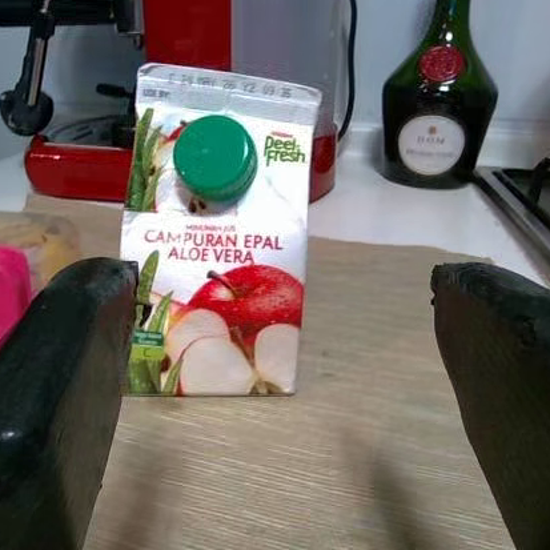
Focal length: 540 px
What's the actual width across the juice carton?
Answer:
Approx. 6.5 centimeters
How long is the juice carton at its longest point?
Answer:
Approx. 11.7 centimeters
